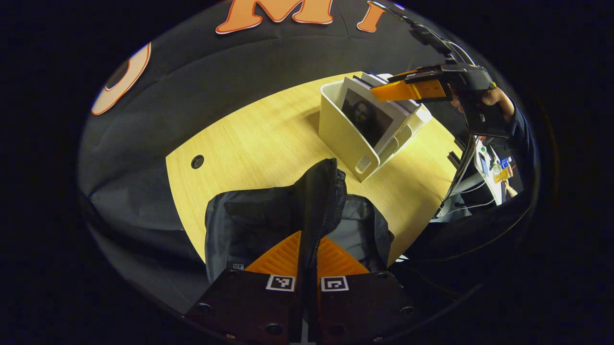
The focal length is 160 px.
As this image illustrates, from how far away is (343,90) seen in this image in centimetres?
29.3

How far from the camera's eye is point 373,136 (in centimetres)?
31.0

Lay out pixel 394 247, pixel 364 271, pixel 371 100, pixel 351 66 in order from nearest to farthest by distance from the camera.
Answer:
pixel 364 271, pixel 371 100, pixel 394 247, pixel 351 66

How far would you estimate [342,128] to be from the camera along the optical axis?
33.1 cm

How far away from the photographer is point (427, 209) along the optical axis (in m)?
0.380

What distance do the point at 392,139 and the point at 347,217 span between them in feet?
0.790

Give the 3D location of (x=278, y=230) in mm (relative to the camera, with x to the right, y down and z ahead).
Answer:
(-63, 142, 326)

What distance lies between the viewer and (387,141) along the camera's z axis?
0.927 ft

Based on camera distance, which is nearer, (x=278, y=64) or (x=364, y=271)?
(x=364, y=271)

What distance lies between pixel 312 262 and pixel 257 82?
0.603m

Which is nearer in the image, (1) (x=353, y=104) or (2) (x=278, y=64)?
(1) (x=353, y=104)

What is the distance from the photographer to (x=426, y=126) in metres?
0.519

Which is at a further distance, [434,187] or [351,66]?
[351,66]

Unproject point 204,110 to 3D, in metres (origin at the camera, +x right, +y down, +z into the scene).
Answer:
(-0.360, -0.260, 0.408)

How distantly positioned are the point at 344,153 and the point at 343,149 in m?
0.011

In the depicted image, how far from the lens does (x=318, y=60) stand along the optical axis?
455 millimetres

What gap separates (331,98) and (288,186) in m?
0.291

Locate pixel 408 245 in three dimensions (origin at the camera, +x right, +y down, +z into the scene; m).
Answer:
(0.305, 0.235, 0.340)

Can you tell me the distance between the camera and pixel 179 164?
17.45 inches

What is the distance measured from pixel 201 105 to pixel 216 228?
0.444 metres

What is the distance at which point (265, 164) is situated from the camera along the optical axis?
435 millimetres

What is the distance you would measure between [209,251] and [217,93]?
52.8cm

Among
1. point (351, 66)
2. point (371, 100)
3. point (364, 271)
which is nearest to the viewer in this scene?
point (364, 271)
